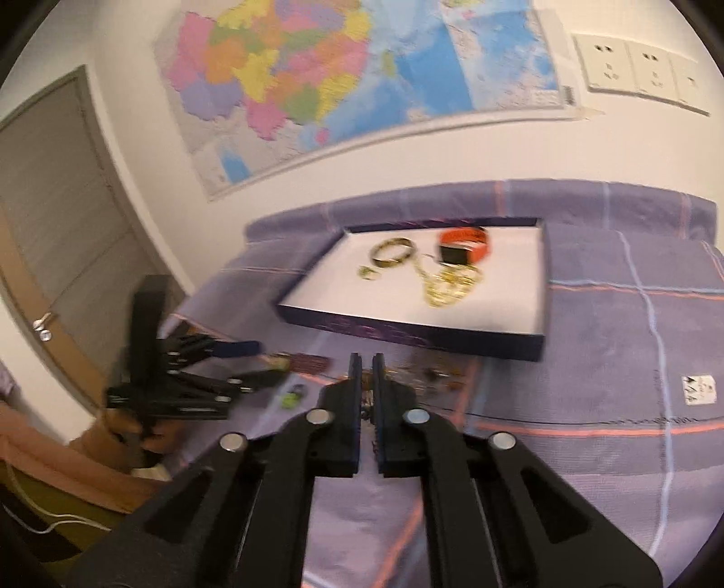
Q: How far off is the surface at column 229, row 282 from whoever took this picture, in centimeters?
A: 50.6
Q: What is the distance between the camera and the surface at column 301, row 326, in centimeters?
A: 32.4
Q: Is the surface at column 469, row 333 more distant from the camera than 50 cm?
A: No.
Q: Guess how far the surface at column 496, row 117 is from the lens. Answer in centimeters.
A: 30.8
